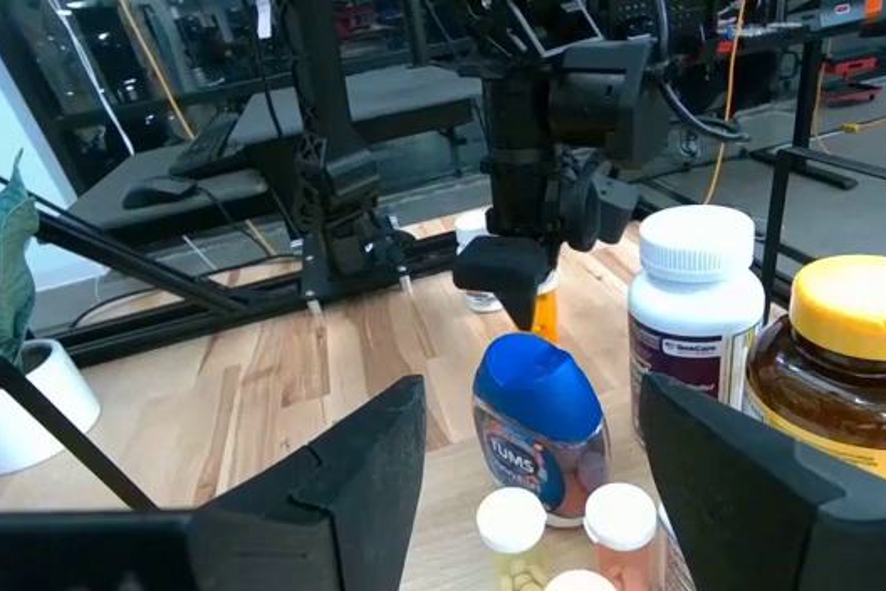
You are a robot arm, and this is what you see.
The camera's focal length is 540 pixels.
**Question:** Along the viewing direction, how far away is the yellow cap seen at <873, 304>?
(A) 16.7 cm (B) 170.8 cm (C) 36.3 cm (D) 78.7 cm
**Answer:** (A)

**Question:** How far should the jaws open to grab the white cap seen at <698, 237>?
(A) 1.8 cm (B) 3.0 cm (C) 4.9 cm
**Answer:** (C)

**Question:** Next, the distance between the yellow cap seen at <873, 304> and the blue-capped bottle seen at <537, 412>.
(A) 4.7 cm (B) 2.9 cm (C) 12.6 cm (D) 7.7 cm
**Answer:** (C)

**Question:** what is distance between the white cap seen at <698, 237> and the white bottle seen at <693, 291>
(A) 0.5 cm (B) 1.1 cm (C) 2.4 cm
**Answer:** (C)

